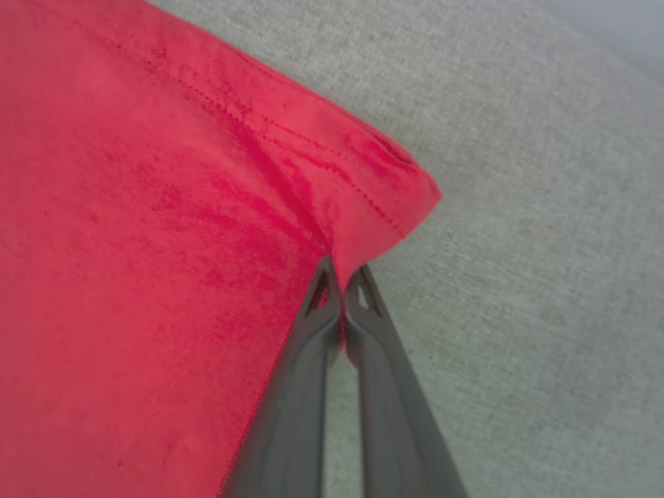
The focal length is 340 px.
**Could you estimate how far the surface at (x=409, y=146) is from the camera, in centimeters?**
12.2

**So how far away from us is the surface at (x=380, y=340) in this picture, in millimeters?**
74

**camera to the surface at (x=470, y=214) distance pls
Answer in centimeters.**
12.3

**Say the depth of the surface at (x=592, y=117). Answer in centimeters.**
13.0

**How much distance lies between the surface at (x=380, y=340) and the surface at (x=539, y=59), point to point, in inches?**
5.3

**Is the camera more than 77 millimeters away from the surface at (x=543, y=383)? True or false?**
true

